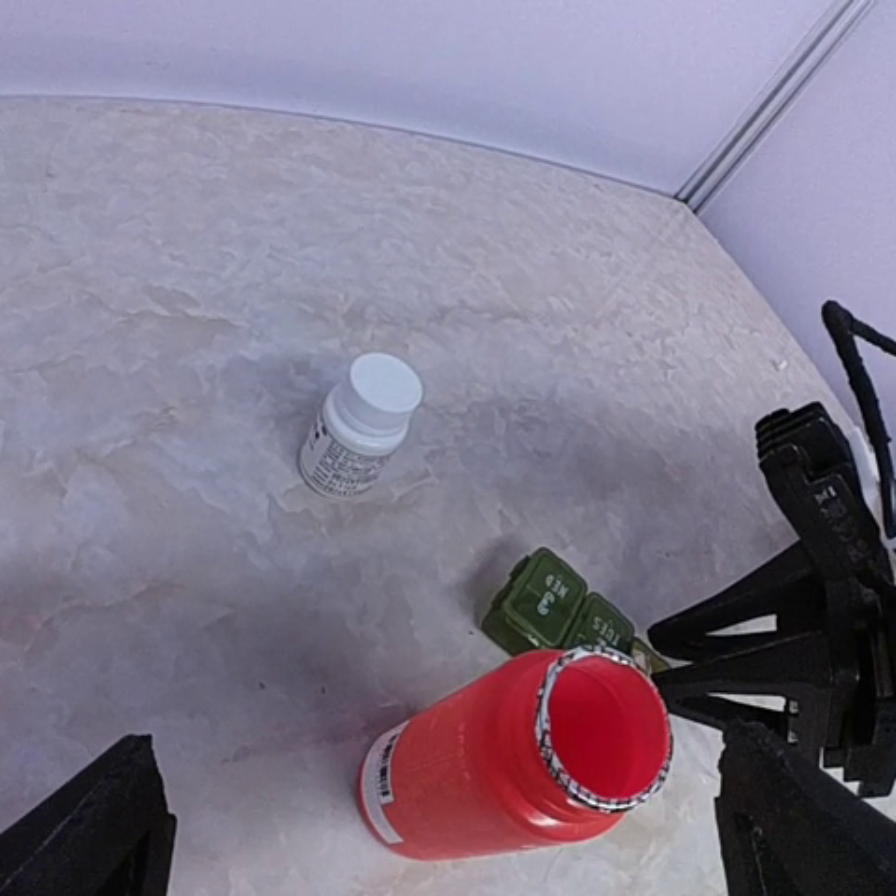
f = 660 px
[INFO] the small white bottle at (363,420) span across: 3 centimetres
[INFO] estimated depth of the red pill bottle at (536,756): 13 centimetres
